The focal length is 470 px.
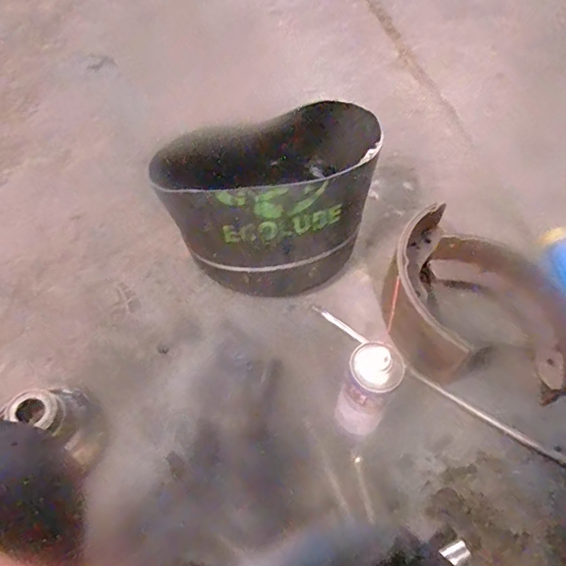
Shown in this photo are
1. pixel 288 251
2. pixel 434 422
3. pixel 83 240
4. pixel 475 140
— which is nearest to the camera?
pixel 434 422

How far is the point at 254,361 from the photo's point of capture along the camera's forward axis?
2.451 feet

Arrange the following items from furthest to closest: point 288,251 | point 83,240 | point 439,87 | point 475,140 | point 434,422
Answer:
point 439,87
point 475,140
point 83,240
point 288,251
point 434,422

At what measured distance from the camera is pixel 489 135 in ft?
3.473

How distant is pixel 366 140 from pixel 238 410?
1.534 feet

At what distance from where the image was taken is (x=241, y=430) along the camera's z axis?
2.271 feet

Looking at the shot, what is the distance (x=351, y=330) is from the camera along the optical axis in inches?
29.81

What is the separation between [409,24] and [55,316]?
1.213 m

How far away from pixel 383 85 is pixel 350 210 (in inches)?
22.35

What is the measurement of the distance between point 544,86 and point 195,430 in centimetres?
113.7

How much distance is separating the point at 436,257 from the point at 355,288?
144 mm

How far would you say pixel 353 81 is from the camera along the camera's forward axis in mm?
1147

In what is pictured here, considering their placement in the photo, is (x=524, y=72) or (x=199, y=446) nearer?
(x=199, y=446)

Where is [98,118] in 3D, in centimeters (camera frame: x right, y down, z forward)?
(-54.2, -48.1, 136.9)

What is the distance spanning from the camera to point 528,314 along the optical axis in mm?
740

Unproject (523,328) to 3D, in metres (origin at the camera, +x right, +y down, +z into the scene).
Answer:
(0.385, 0.072, 0.747)

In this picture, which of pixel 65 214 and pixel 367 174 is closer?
pixel 367 174

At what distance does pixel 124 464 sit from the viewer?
651 millimetres

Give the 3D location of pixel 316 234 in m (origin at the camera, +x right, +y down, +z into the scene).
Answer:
(0.052, -0.075, 0.725)

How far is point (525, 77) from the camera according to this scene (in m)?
1.181

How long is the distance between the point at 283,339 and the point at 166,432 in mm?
229

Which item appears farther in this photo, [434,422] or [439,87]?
[439,87]

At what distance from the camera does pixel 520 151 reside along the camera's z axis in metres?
1.011
